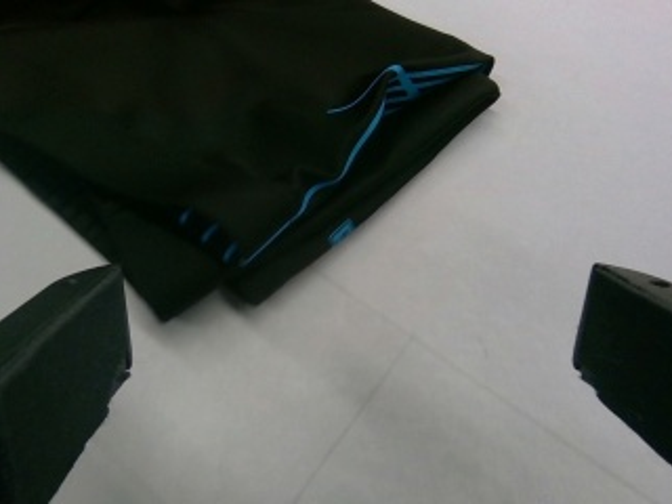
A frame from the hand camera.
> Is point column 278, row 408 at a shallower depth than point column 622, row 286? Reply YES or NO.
NO
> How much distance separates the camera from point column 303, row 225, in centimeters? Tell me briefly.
The distance from the camera to point column 303, row 225 is 15.9 cm.
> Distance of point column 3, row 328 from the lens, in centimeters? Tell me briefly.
From the viewpoint of this photo, point column 3, row 328 is 6.3 cm away.
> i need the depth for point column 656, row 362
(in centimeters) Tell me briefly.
The camera is separated from point column 656, row 362 by 7.8 cm.
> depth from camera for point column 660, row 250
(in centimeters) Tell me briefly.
The distance from the camera to point column 660, row 250 is 18.4 cm.
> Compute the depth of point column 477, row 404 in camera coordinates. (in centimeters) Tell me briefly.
Looking through the camera, point column 477, row 404 is about 15.6 cm away.
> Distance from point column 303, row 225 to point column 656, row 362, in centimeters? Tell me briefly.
Point column 303, row 225 lies at a distance from point column 656, row 362 of about 10.7 cm.
